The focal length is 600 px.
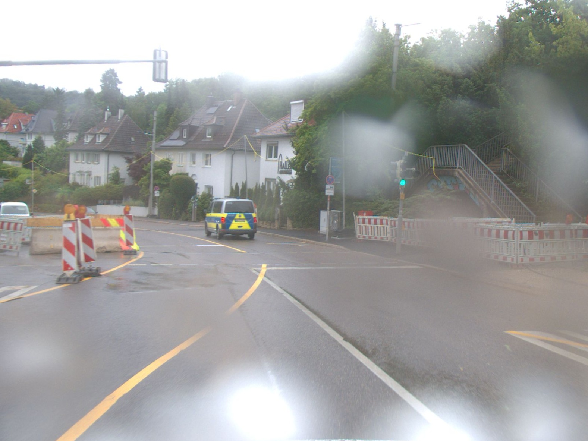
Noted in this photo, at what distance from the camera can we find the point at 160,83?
58.9 feet

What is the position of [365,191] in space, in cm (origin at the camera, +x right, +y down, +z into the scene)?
(369, -144, 3100)

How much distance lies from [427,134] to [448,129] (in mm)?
1646

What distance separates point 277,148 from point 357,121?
20.5m

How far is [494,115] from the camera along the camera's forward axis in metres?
28.7

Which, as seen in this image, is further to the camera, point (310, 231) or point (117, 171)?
point (117, 171)

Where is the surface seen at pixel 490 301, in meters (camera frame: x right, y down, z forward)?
(3.63, 1.42, 11.00)

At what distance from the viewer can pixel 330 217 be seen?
3211cm

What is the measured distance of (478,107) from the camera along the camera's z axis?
94.5ft

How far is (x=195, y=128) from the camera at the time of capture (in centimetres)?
6119

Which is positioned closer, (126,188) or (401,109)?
(401,109)

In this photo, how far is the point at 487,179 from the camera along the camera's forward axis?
2402cm

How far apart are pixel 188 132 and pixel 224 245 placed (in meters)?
37.3

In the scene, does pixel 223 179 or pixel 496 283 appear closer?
pixel 496 283

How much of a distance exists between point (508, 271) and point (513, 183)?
10609 mm

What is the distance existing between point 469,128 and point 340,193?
24.4 feet

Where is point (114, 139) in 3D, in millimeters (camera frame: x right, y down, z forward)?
(-23475, -10144, 79572)

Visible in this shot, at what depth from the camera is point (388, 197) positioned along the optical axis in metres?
31.2

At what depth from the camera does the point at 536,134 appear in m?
24.3

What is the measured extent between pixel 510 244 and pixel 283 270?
25.2 feet

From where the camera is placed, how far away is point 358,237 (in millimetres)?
26871

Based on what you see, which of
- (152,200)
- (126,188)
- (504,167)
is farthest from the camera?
(126,188)

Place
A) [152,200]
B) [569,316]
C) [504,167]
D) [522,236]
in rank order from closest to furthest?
[569,316]
[522,236]
[504,167]
[152,200]
